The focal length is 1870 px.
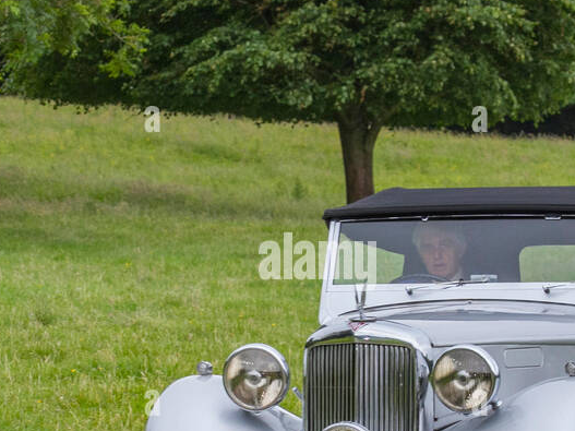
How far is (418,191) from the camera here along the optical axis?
11027mm

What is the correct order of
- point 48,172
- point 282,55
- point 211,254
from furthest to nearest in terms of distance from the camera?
point 48,172
point 282,55
point 211,254

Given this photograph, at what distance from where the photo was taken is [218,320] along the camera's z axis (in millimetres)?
20514

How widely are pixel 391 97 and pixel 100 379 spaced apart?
62.6ft

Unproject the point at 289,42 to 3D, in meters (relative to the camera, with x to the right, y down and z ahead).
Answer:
(0.04, -3.06, 33.27)

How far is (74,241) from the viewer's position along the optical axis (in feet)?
94.9

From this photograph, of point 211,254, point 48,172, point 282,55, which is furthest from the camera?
point 48,172

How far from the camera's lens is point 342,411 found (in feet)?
29.4

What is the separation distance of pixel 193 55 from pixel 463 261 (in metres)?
24.3

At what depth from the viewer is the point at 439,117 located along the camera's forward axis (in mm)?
39177

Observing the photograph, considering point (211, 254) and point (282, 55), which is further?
point (282, 55)

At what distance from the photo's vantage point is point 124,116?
186 ft

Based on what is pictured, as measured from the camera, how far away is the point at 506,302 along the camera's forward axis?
32.3 feet

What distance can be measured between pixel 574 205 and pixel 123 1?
20767mm

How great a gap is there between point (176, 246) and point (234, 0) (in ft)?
23.6

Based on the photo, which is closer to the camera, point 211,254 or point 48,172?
point 211,254

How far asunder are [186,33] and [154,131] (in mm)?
15251

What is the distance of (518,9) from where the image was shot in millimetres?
33581

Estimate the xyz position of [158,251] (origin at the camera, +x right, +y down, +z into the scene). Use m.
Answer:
(-1.92, 0.54, 27.98)

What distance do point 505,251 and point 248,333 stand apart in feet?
31.3

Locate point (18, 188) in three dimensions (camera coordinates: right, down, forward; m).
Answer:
(-5.40, -0.54, 37.73)

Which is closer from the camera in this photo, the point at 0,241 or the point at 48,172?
the point at 0,241

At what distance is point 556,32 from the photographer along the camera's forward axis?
118ft
